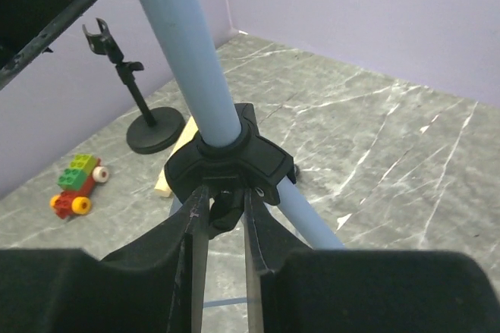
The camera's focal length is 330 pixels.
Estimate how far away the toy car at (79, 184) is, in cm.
52.8
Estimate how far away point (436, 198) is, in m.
0.403
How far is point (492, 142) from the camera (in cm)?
43.5
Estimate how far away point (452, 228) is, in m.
0.373
